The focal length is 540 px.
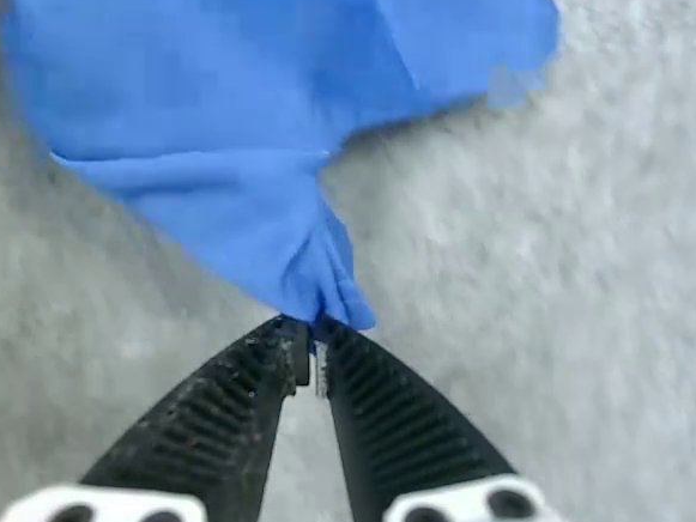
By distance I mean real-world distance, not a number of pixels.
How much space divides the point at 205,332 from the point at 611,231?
0.157 metres

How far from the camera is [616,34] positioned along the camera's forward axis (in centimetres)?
18.7

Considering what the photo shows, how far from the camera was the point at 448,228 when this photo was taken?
0.199m

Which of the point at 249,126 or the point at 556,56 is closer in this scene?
the point at 249,126

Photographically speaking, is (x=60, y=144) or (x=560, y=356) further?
(x=560, y=356)

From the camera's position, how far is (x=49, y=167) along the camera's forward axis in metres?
0.171

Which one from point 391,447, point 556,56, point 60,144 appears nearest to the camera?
point 391,447

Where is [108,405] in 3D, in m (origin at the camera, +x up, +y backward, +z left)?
(-0.052, -0.196, 0.086)

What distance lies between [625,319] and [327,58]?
6.15 inches

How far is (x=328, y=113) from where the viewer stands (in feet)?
0.561

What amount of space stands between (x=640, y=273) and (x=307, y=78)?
15.1 cm

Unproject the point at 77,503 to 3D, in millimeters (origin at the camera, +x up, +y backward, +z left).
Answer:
(-33, -74, 37)

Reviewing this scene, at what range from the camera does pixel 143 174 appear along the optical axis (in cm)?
15.3

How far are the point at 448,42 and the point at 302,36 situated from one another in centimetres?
4.7

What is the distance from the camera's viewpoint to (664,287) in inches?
8.69

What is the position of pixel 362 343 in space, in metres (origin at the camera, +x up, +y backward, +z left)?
(-0.018, -0.118, -0.003)

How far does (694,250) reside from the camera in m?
0.218

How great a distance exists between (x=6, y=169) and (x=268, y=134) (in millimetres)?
83

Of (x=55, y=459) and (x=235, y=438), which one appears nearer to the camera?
(x=235, y=438)

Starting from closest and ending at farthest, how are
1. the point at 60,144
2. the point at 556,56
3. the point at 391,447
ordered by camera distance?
the point at 391,447
the point at 60,144
the point at 556,56

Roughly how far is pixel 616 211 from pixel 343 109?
113mm

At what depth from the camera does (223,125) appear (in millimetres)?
161

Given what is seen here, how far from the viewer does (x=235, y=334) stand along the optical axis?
0.196m
